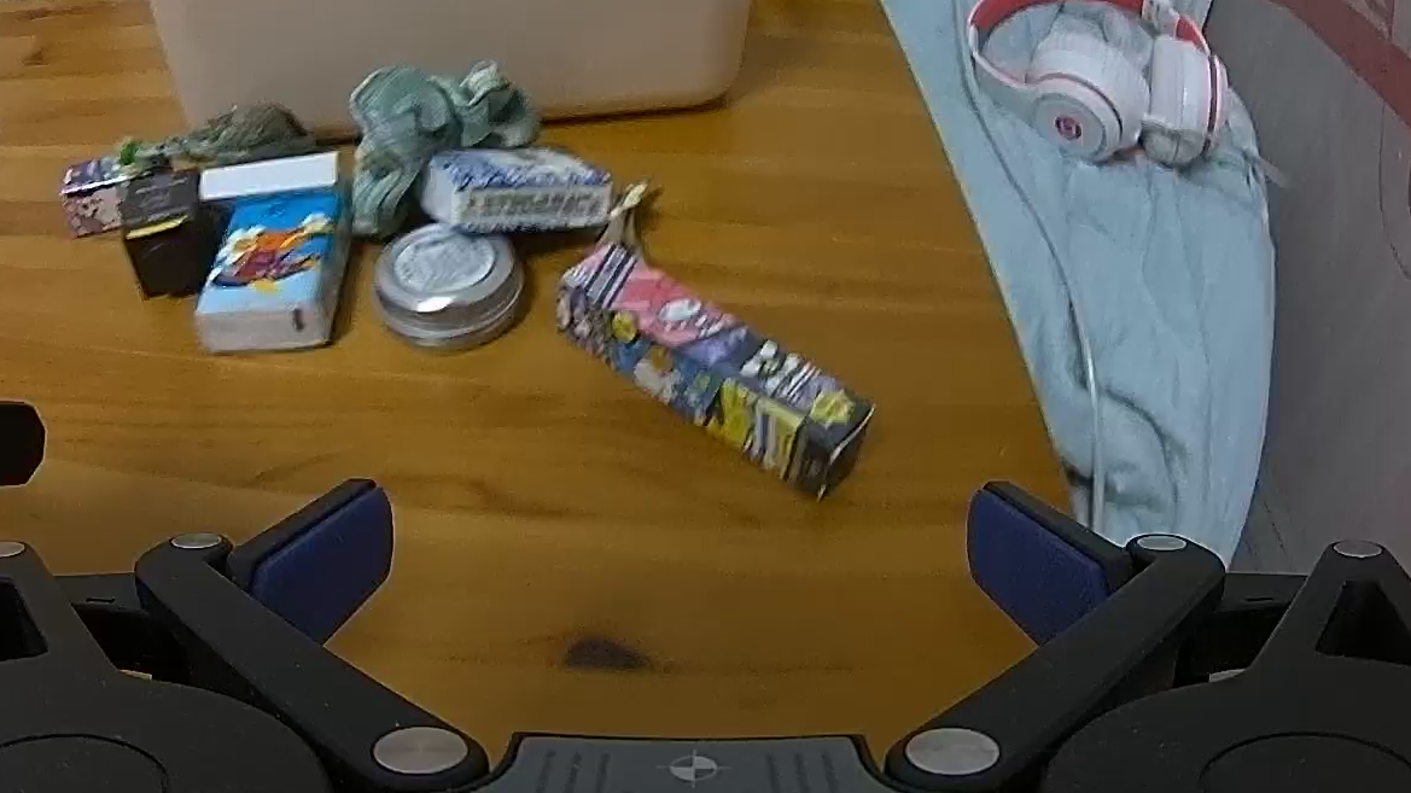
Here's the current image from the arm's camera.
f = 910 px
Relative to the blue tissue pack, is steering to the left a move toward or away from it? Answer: toward
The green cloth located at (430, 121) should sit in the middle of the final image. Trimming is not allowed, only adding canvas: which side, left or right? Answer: left
